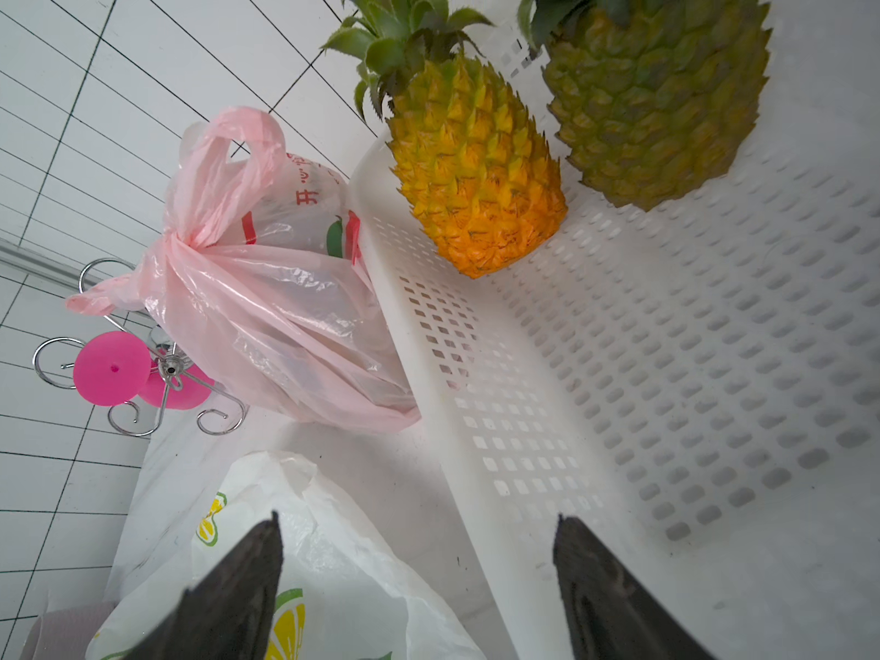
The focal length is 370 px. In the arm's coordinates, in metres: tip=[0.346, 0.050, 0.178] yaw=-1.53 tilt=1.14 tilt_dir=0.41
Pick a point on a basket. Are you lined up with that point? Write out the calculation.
Basket: pixel (702, 370)
Spot straight below the gripper: (534, 552)
Error right in the picture: about 0.076 m
Error up in the picture: about 0.084 m
Picture right, in the arm's axes = (cos(yaw), sin(yaw)) = (cos(-1.53), sin(-1.53)) = (0.041, -0.999)
Picture up, in the arm's axes = (-sin(yaw), cos(yaw)) = (0.999, 0.041)
Move = error right * picture right + error up * picture up = 0.076 * (0.041, -0.999) + 0.084 * (0.999, 0.041) = (0.087, -0.072) m
New position = tip + move = (0.346, 0.050) + (0.087, -0.072) = (0.433, -0.022) m
Length of the move = sqrt(0.087^2 + (-0.072)^2) = 0.113 m
Lined up (within 0.02 m)? 0.113 >= 0.02, so no
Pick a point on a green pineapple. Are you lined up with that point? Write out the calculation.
Green pineapple: pixel (655, 97)
Spot straight below the gripper: (534, 552)
Error right in the picture: about 0.095 m
Error up in the picture: about 0.170 m
Picture right, in the arm's axes = (cos(yaw), sin(yaw)) = (cos(-1.53), sin(-1.53)) = (0.041, -0.999)
Picture up, in the arm's axes = (-sin(yaw), cos(yaw)) = (0.999, 0.041)
Move = error right * picture right + error up * picture up = 0.095 * (0.041, -0.999) + 0.170 * (0.999, 0.041) = (0.174, -0.088) m
New position = tip + move = (0.346, 0.050) + (0.174, -0.088) = (0.520, -0.038) m
Length of the move = sqrt(0.174^2 + (-0.088)^2) = 0.195 m
Lined up (within 0.02 m)? 0.195 >= 0.02, so no
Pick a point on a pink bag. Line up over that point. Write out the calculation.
Pink bag: pixel (268, 320)
Spot straight below the gripper: (534, 552)
Error right in the picture: about -0.130 m
Error up in the picture: about 0.120 m
Picture right, in the arm's axes = (cos(yaw), sin(yaw)) = (cos(-1.53), sin(-1.53)) = (0.041, -0.999)
Picture up, in the arm's axes = (-sin(yaw), cos(yaw)) = (0.999, 0.041)
Move = error right * picture right + error up * picture up = -0.130 * (0.041, -0.999) + 0.120 * (0.999, 0.041) = (0.115, 0.135) m
New position = tip + move = (0.346, 0.050) + (0.115, 0.135) = (0.461, 0.185) m
Length of the move = sqrt(0.115^2 + 0.135^2) = 0.177 m
Lined up before moving (within 0.02 m)? 0.177 >= 0.02, so no
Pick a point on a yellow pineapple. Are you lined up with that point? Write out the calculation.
Yellow pineapple: pixel (472, 187)
Spot straight below the gripper: (534, 552)
Error right in the picture: about -0.001 m
Error up in the picture: about 0.181 m
Picture right, in the arm's axes = (cos(yaw), sin(yaw)) = (cos(-1.53), sin(-1.53)) = (0.041, -0.999)
Picture up, in the arm's axes = (-sin(yaw), cos(yaw)) = (0.999, 0.041)
Move = error right * picture right + error up * picture up = -0.001 * (0.041, -0.999) + 0.181 * (0.999, 0.041) = (0.181, 0.008) m
New position = tip + move = (0.346, 0.050) + (0.181, 0.008) = (0.527, 0.058) m
Length of the move = sqrt(0.181^2 + 0.008^2) = 0.181 m
Lined up (within 0.02 m)? 0.181 >= 0.02, so no
